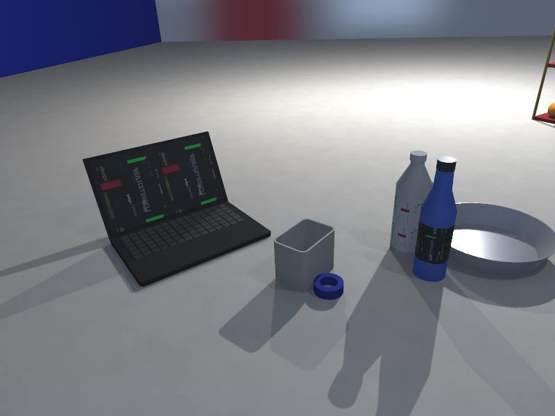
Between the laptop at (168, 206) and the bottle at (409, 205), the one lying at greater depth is the laptop.
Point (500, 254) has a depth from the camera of 32.6 inches.
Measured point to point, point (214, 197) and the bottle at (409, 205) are 19.5 inches apart.
